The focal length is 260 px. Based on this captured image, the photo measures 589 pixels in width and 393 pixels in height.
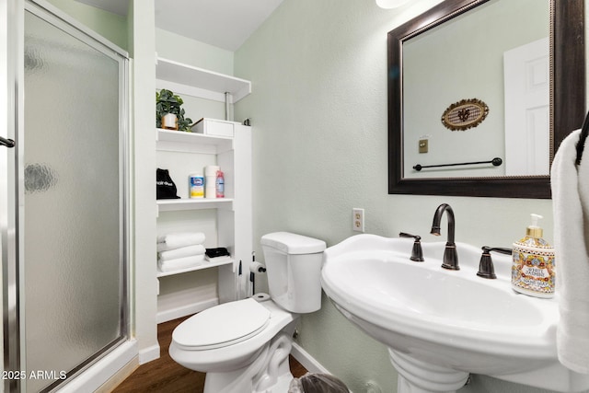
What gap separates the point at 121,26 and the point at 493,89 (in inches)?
94.7

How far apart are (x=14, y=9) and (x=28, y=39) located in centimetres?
11

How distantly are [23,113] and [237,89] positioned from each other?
1.44 metres

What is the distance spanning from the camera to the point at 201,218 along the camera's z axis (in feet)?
7.26

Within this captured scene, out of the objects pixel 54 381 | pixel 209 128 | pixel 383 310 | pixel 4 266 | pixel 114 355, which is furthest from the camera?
pixel 209 128

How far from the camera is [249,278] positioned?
6.59ft

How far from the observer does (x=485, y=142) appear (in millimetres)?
842

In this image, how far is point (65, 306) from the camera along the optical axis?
1.22 metres

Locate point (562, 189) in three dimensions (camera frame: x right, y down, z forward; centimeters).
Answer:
(40, -1, 39)

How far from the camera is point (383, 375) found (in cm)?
112

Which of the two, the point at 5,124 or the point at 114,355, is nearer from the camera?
the point at 5,124

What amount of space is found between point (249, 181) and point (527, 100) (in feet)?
5.55

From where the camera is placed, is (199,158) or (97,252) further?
(199,158)

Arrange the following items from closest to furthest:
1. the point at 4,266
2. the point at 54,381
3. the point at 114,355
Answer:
the point at 4,266
the point at 54,381
the point at 114,355

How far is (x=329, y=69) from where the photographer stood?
1.38 m

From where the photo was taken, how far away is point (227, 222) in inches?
83.1

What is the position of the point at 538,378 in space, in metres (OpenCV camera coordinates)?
(0.43, 0.32, 0.45)

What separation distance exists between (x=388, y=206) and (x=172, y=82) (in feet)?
6.31

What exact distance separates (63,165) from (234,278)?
1.30 m

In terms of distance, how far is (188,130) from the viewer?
6.47 feet

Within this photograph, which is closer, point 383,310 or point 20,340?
point 383,310

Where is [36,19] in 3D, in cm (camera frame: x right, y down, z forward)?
(-108, -74, 108)

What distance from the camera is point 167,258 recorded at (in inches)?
71.1
